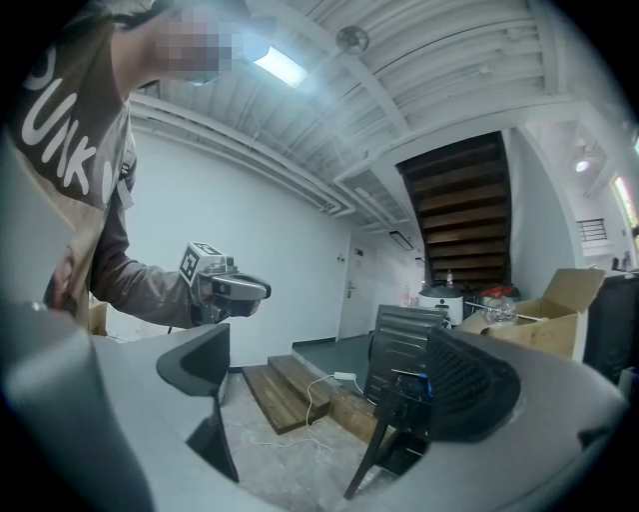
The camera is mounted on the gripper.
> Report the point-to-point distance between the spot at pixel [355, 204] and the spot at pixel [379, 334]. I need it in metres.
2.15 m
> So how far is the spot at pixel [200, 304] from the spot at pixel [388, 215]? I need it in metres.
2.75 m
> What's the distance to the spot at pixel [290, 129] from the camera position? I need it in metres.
1.43 m
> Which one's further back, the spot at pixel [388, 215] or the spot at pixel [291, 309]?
The spot at pixel [388, 215]
